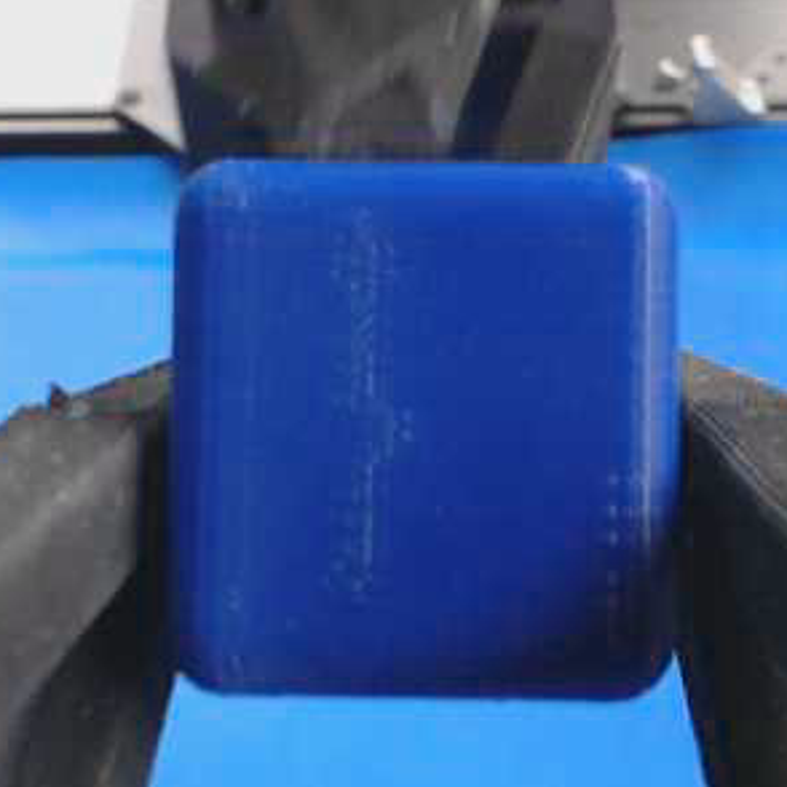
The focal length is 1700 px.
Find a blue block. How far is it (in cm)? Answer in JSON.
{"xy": [426, 456], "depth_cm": 13.8}
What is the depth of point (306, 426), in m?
0.138
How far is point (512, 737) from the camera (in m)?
0.480
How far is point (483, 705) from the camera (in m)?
0.488
